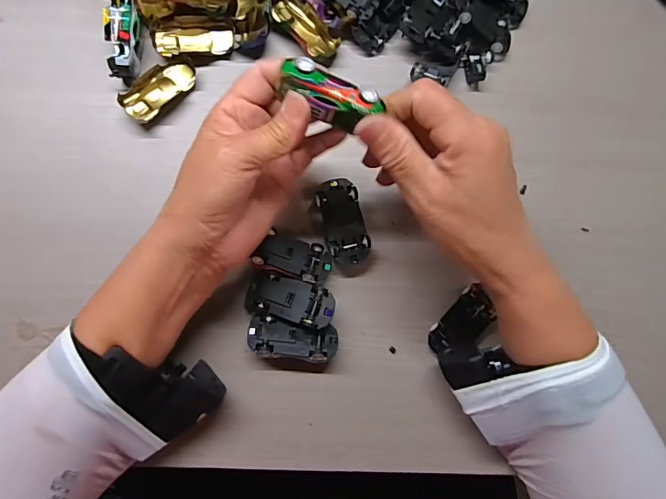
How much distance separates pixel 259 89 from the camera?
0.847ft

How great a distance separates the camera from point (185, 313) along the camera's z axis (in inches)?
10.82

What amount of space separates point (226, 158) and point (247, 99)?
48 mm

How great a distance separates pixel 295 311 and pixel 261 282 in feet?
0.113

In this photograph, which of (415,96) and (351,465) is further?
(351,465)

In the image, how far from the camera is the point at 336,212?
32.8cm

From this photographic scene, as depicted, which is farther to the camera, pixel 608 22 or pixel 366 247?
pixel 608 22

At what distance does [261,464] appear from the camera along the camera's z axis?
12.70 inches

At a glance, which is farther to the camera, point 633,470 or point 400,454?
point 400,454

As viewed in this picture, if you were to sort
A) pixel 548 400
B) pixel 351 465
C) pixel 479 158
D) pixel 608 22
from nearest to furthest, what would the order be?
pixel 479 158 < pixel 548 400 < pixel 351 465 < pixel 608 22

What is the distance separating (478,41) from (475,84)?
0.129 feet

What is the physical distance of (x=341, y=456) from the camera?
0.328 m

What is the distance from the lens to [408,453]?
0.332 meters

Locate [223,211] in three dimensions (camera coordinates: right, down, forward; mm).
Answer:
(-63, -22, 244)

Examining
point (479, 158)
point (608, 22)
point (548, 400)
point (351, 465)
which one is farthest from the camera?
point (608, 22)

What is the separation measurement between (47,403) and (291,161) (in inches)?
8.33

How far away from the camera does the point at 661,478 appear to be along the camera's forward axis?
0.283 m

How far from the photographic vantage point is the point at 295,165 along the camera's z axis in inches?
11.73

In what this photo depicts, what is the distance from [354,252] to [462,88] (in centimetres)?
17.3

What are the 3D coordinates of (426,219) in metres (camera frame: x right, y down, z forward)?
(0.053, -0.017, 0.252)

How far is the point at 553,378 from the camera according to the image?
0.268m

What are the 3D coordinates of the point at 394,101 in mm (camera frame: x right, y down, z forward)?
(35, -86, 253)
